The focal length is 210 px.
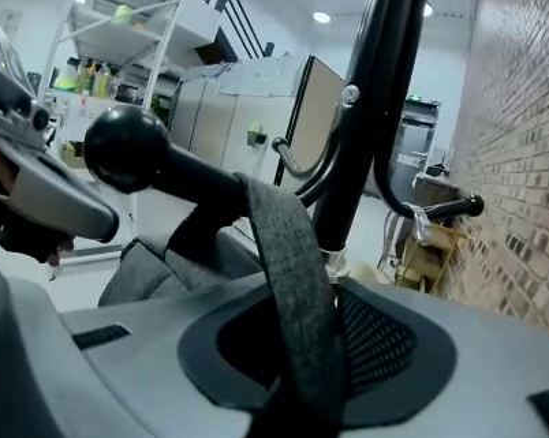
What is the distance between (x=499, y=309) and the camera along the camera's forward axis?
40.0 cm

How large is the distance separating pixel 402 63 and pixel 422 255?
1.665 metres

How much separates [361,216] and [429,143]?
2382 millimetres

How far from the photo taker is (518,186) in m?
0.438

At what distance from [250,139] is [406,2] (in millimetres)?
1791

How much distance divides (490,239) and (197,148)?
2907 mm

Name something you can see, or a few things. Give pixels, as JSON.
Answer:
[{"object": "woven strap", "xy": [290, 261]}]

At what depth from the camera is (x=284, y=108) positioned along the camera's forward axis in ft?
4.924

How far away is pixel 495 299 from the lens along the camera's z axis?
0.444 meters

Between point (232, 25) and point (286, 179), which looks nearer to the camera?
point (286, 179)

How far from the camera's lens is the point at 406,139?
3.735 meters

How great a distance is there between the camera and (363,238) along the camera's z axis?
249.1 centimetres

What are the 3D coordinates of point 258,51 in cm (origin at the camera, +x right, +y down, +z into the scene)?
(-47.2, -313.9, 319.0)

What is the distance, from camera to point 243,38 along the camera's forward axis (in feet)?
9.573

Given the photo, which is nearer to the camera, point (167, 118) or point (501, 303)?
point (501, 303)

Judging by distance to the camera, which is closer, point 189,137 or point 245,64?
point 245,64

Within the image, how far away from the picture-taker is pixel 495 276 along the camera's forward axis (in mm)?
490

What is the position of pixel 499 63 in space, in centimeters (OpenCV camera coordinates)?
(160.0, -107.8, 64.2)
